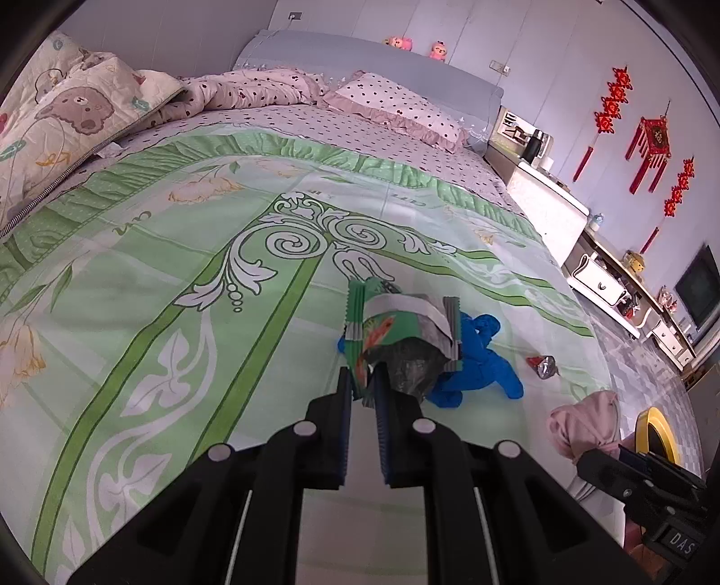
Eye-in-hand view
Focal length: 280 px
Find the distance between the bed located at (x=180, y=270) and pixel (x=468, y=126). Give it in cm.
~186.5 cm

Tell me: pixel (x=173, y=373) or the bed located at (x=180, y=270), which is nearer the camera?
pixel (x=173, y=373)

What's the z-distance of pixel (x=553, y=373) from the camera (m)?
~0.235 m

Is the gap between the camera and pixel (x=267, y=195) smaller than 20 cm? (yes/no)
no

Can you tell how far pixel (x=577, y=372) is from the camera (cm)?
~26.1 cm

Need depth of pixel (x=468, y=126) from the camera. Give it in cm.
~141.7 cm

